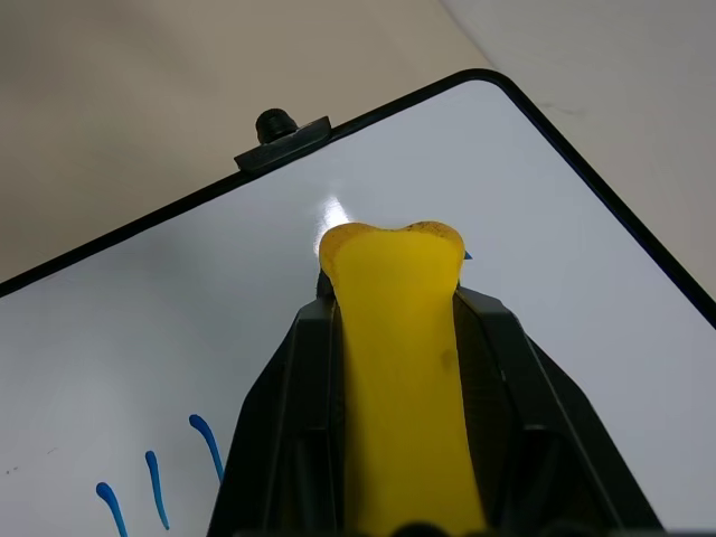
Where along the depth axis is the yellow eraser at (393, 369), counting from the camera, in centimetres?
Close to 8.8 centimetres.
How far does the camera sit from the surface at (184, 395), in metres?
The camera is 0.117 metres from the surface at (184, 395).
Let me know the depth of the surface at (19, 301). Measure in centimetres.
It's roughly 12.9 centimetres from the lens.
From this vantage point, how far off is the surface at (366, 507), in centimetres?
7.9 centimetres or so.
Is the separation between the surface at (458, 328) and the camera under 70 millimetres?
no
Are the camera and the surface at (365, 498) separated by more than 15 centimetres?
no
